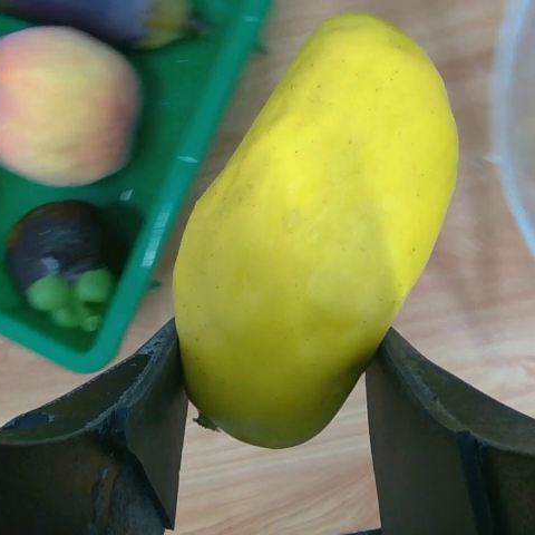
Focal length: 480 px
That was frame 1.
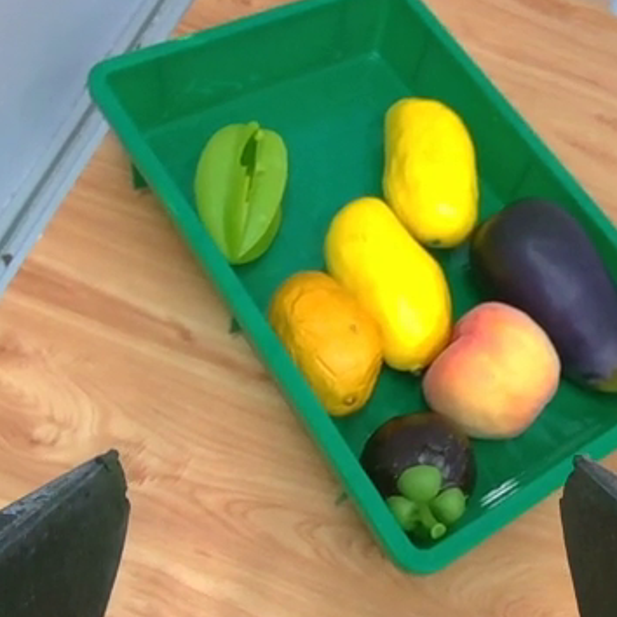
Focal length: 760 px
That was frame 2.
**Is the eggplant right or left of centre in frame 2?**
Right.

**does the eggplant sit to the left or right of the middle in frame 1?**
Left.

